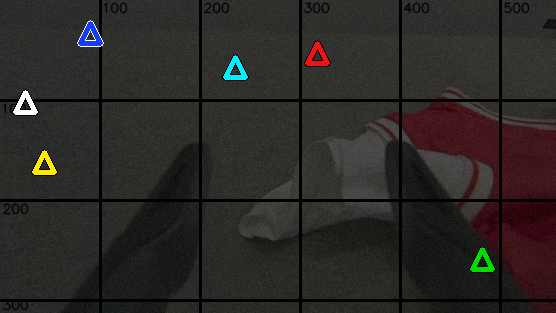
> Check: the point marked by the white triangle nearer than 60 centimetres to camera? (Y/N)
Y
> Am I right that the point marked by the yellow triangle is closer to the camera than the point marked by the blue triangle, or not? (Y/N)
Y
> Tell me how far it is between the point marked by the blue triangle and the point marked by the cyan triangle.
11.9 centimetres
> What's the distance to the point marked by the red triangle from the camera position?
37.8 centimetres
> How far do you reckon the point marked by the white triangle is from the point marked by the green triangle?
26.2 centimetres
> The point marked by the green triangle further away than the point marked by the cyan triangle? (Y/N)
N
